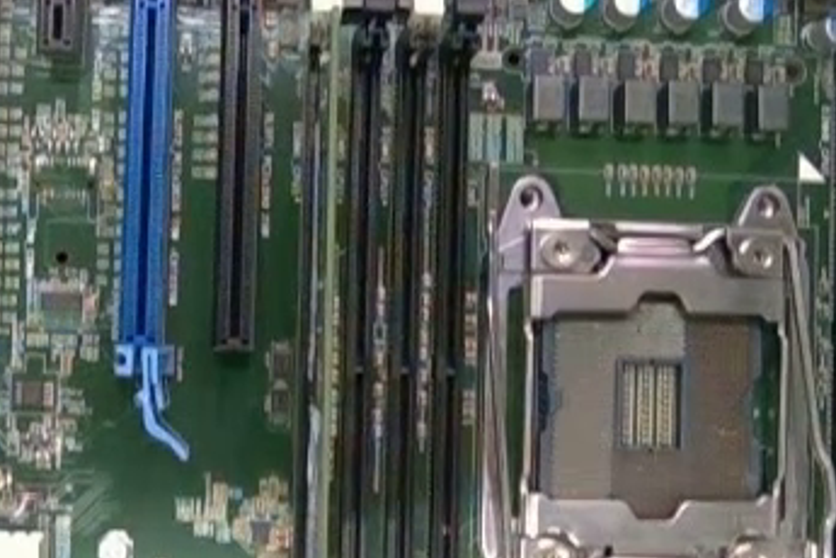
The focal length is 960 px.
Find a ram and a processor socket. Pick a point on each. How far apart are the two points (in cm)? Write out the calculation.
Ram: pixel (313, 352), depth ≈ 22.0 cm
Processor socket: pixel (655, 391), depth ≈ 22.0 cm
Offset in the image plane ≈ 8.0 cm
Depth offset = 22.0 - 22.0 = 0.0 cm
Straight-line distance = sqrt(offset in the image plane^2 + depth offset^2) = sqrt(8.0^2 + 0.0^2) = 8.0 cm
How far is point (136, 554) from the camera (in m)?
0.218
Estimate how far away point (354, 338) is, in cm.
22.0
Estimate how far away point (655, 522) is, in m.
0.217
